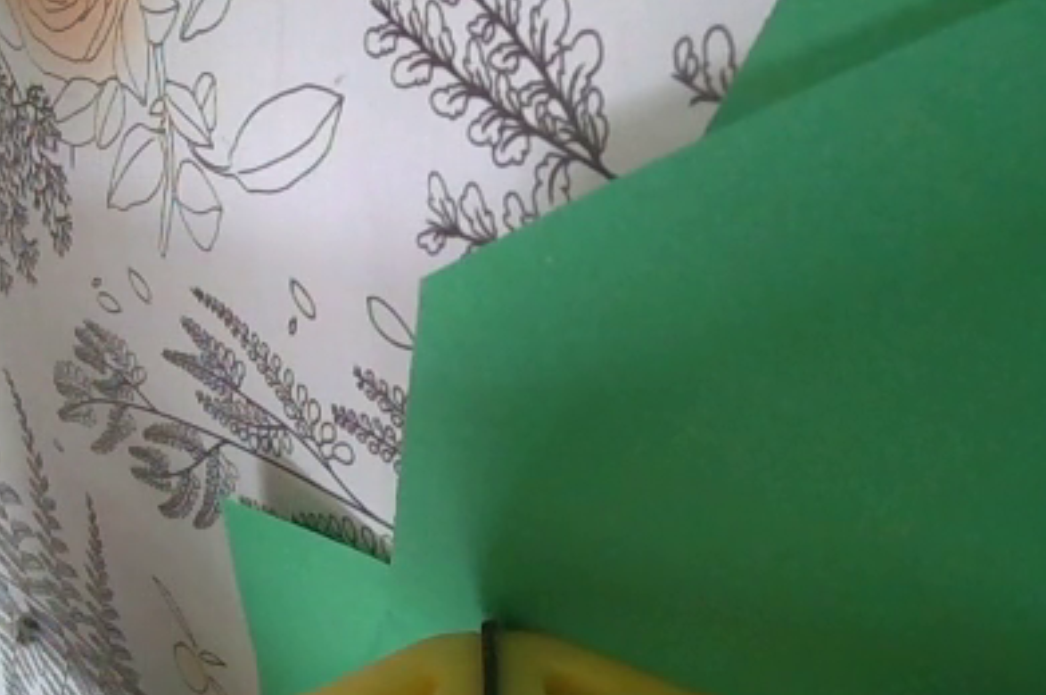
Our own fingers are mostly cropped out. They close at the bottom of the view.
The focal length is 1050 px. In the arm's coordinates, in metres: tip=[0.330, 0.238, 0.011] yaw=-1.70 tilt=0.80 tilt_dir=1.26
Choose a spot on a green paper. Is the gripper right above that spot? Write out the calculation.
Green paper: at (894, 421)
Going straight down, the gripper lands at: (507, 672)
Error right in the picture ~ 0.033 m
Error up in the picture ~ 0.036 m
Picture right, in the arm's axes = (cos(yaw), sin(yaw)) = (cos(-1.70), sin(-1.70)) = (-0.129, -0.992)
Picture up, in the arm's axes = (-sin(yaw), cos(yaw)) = (0.992, -0.129)
Move = error right * picture right + error up * picture up = 0.033 * (-0.129, -0.992) + 0.036 * (0.992, -0.129) = (0.031, -0.037) m
Target = tip + move = (0.330, 0.238) + (0.031, -0.037) = (0.361, 0.201) m
Distance to move = sqrt(0.031**2 + (-0.037)**2) = 0.048 m
Lined up (within 0.02 m)? 0.048 >= 0.02, so no
